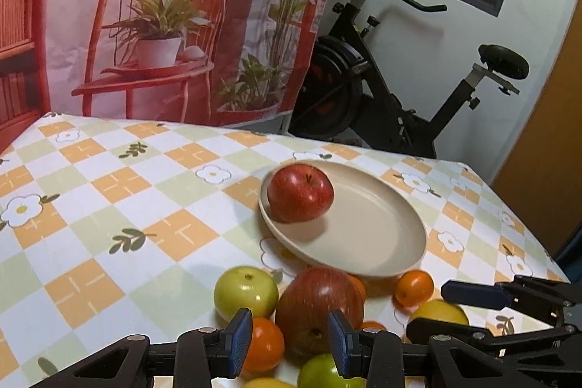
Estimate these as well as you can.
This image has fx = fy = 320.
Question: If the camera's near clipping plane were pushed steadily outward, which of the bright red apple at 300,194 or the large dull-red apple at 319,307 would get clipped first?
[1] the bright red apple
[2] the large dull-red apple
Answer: 2

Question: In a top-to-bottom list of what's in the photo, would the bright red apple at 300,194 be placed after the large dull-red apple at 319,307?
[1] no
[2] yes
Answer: 1

